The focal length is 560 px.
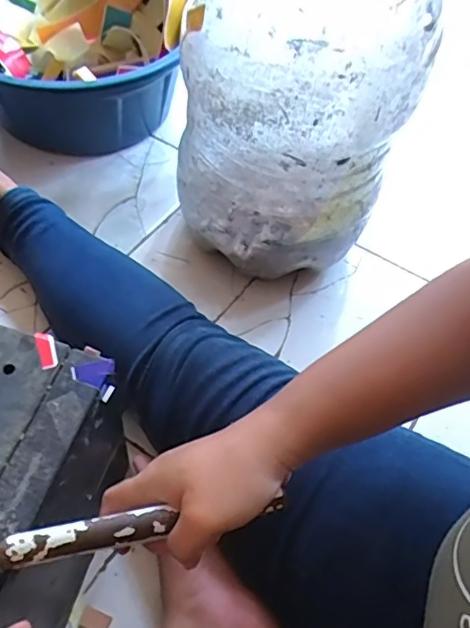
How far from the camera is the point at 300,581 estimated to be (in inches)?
15.82

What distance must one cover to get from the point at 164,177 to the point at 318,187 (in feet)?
0.96

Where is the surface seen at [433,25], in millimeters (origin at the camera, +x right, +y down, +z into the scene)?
(171, -247, 506)

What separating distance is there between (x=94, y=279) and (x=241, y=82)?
0.24 meters

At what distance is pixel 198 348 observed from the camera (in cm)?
49.0

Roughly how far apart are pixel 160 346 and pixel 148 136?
0.46 meters

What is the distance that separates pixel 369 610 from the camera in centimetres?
38.0

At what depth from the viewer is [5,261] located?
2.251ft

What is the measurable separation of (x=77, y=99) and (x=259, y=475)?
2.004ft

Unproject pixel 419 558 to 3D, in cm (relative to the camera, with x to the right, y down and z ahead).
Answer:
(12.6, 16.8, 37.8)

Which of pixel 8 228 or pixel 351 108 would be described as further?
pixel 8 228

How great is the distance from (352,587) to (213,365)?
201 mm

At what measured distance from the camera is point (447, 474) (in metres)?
0.43

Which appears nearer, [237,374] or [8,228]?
[237,374]

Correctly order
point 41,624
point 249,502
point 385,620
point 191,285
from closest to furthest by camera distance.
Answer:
point 249,502
point 385,620
point 41,624
point 191,285

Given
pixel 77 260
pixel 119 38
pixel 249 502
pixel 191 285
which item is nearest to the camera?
pixel 249 502

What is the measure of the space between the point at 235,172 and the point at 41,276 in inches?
9.14

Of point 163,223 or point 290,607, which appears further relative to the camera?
point 163,223

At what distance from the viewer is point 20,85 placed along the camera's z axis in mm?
707

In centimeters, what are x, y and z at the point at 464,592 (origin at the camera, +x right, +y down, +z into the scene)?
(9.2, 11.2, 22.1)

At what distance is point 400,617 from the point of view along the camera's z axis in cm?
37.2

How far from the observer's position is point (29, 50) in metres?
0.86

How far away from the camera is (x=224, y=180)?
59.6 cm
